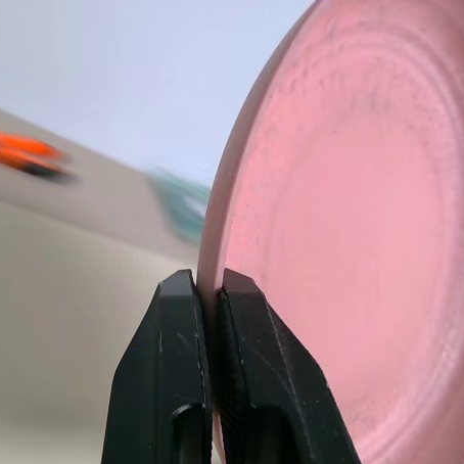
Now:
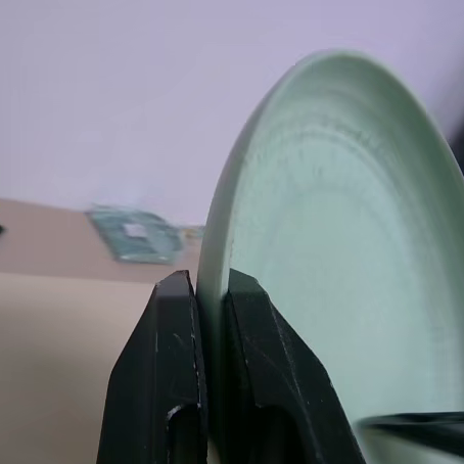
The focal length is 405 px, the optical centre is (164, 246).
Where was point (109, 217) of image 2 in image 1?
[172, 185]
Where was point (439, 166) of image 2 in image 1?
out of view
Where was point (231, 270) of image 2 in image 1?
on the gripper
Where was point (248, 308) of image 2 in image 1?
on the gripper
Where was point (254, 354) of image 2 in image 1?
on the gripper
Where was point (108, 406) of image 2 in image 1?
on the gripper
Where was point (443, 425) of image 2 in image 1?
out of view
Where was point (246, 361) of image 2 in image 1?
on the gripper
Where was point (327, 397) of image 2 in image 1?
on the gripper
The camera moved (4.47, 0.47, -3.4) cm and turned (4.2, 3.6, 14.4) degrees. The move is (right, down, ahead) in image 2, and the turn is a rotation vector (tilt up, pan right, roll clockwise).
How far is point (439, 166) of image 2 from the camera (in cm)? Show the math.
Same point in image 1: out of view, so can't triangulate
Depth ≈ 19.0 cm
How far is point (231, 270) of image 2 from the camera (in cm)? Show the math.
Same point in image 1: it moves with the camera, so can't triangulate
Depth ≈ 8.4 cm
